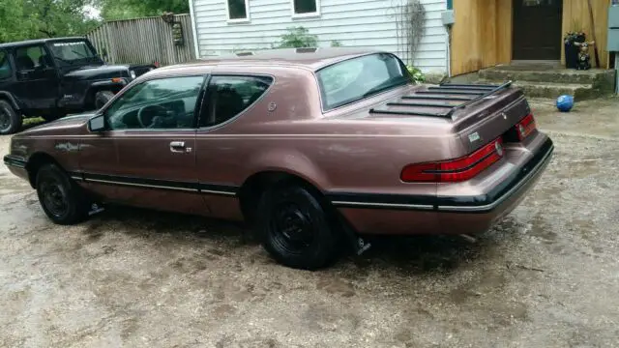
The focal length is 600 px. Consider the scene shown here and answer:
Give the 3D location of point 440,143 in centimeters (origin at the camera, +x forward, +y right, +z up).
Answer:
(351, 77, 18)

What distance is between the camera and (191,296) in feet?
13.5

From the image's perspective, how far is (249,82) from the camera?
445 cm

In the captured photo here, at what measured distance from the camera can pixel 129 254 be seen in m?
4.98

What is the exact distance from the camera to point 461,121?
143 inches

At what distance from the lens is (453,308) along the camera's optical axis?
364cm

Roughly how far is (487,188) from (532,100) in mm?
7054

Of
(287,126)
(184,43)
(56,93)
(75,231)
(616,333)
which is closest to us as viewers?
(616,333)

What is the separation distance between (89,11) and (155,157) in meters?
25.2

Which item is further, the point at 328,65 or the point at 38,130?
the point at 38,130

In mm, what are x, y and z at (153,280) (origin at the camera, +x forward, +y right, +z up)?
(4414, -1152, -788)

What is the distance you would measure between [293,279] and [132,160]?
181 centimetres

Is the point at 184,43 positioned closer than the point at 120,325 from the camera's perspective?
No

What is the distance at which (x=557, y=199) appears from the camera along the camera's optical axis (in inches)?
211

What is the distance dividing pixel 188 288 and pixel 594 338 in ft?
8.52

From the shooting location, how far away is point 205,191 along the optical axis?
4.62 metres

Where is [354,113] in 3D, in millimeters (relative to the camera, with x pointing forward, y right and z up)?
(4090, 307, 413)

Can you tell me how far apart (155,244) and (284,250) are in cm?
141

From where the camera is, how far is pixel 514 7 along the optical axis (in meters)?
11.3

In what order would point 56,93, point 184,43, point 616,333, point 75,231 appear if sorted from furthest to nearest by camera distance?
1. point 184,43
2. point 56,93
3. point 75,231
4. point 616,333

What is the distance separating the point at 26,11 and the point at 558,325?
877 inches

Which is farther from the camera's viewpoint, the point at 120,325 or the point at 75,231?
the point at 75,231

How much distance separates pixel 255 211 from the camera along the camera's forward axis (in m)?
4.57
